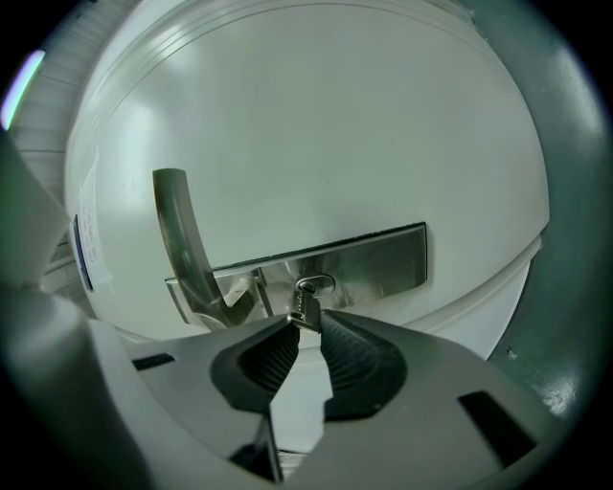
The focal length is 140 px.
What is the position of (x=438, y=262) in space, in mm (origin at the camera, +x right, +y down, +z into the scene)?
(177, 28, 159)

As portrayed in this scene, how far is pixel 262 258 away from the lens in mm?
155

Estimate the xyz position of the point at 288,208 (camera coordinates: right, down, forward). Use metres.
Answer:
(-0.020, -0.035, 0.144)

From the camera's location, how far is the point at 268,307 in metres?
0.160

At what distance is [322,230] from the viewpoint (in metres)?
0.149

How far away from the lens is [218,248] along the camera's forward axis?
15.2 cm

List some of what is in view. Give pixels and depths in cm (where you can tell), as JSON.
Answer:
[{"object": "white door", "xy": [317, 133], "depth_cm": 12.7}, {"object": "small silver key", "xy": [305, 308]}, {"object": "curved lever handle", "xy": [177, 239], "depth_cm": 8.2}, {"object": "brushed metal lock plate", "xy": [354, 261], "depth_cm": 15.1}]

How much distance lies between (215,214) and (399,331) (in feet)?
0.626

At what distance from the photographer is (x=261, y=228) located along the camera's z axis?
148 mm

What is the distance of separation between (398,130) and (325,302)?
21.6 cm

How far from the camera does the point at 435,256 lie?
157mm

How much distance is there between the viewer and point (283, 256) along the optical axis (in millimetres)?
154

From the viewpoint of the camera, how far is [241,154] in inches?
5.14

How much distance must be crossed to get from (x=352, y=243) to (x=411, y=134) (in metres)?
0.149
